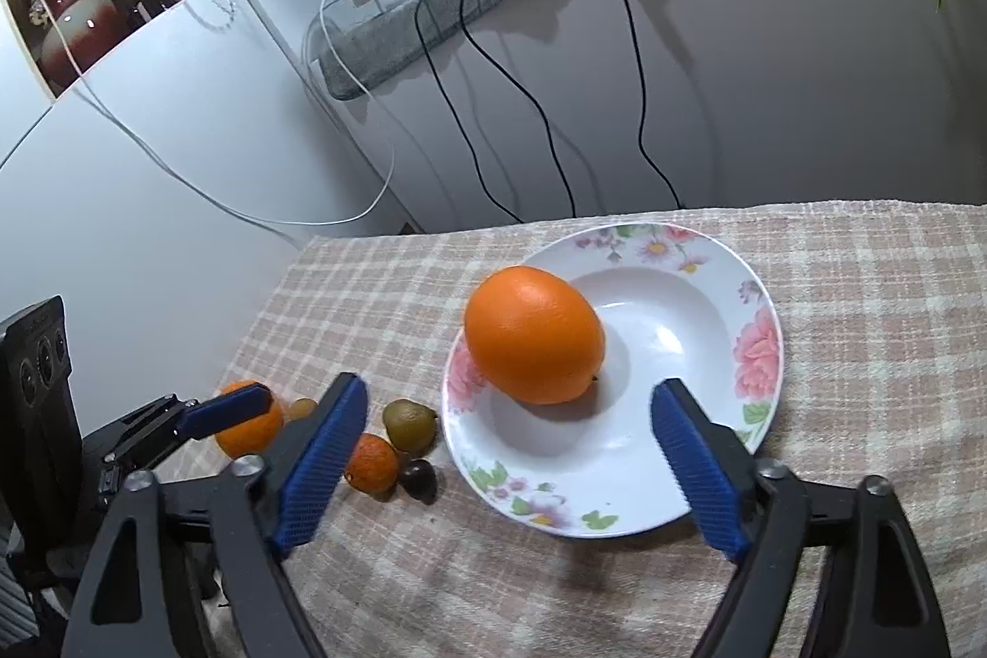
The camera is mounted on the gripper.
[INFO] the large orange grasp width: 7.4cm
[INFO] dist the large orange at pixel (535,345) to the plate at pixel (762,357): 10.5cm
